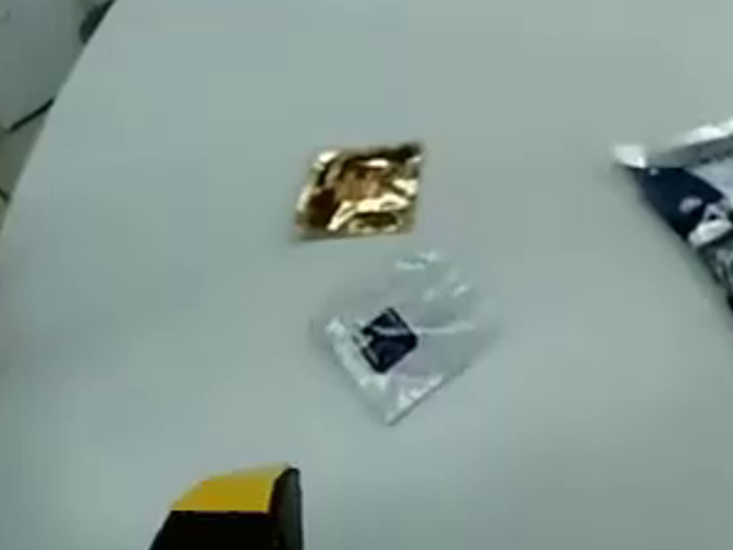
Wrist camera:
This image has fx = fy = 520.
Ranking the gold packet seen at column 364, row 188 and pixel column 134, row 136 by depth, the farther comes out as pixel column 134, row 136.
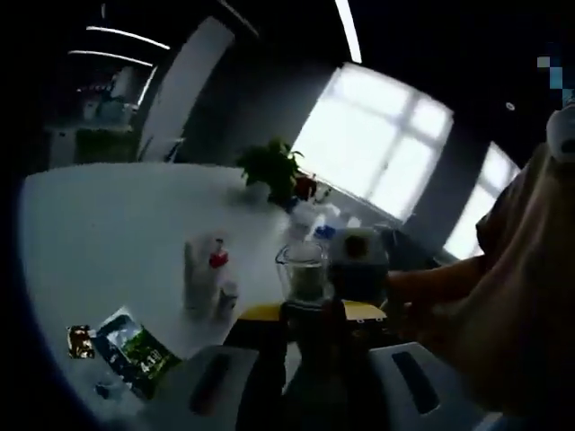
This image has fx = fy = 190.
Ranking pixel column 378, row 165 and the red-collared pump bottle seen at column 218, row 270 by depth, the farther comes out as pixel column 378, row 165.
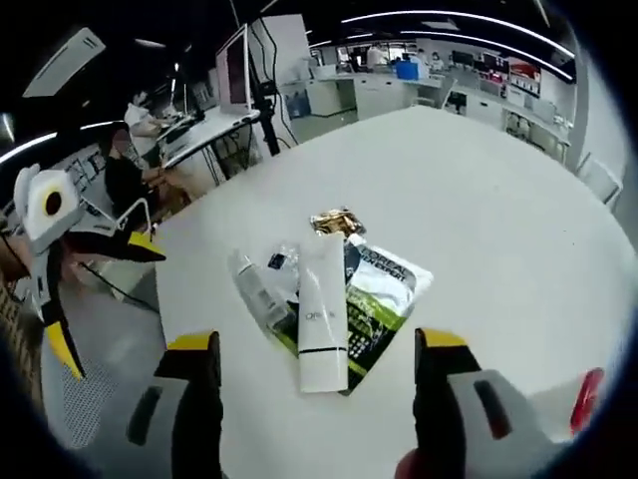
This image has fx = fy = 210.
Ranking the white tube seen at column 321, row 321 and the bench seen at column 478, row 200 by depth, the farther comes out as the bench.
